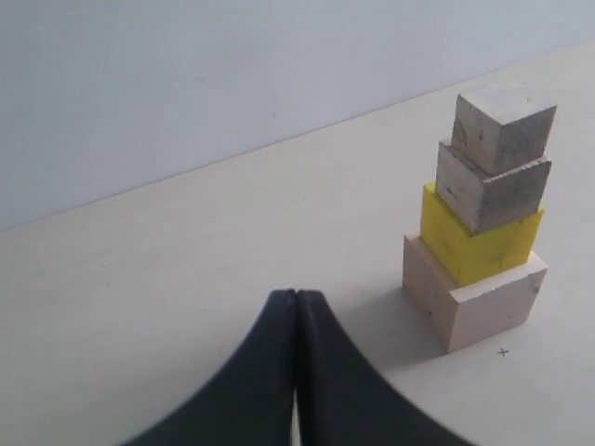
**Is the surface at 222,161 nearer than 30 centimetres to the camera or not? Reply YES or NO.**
NO

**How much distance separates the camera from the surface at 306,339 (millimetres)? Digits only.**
91

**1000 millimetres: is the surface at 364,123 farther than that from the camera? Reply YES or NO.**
NO

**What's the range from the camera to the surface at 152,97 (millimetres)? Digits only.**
548

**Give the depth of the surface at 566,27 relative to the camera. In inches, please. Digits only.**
27.8

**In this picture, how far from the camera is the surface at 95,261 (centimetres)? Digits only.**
53.3

